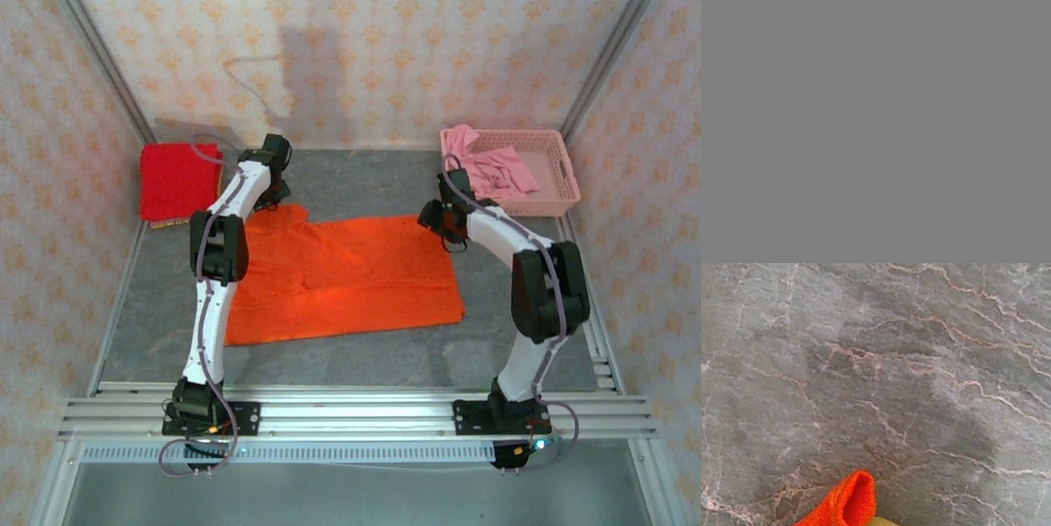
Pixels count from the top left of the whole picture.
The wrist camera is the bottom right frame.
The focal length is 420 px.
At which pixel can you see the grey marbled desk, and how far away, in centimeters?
[833, 295], 9.2 centimeters

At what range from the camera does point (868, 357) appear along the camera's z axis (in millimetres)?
93

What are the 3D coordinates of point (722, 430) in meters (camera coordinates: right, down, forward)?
(-0.036, 0.008, 0.094)

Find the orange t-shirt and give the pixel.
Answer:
(851,506)

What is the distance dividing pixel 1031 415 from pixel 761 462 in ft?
0.204

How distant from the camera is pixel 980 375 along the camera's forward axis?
0.094 m

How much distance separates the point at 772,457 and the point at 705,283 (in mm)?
42

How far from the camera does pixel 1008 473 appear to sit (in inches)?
3.77

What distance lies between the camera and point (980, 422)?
0.311 feet

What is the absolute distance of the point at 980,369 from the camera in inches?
3.71

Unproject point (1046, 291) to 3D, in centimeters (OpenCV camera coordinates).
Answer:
(3.7, -2.3, 9.3)

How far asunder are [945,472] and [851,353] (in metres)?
0.034

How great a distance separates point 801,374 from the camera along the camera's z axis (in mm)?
93

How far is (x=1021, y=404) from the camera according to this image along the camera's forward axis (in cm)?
9.5

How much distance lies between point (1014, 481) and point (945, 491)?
1.6cm

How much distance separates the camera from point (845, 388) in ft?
0.308
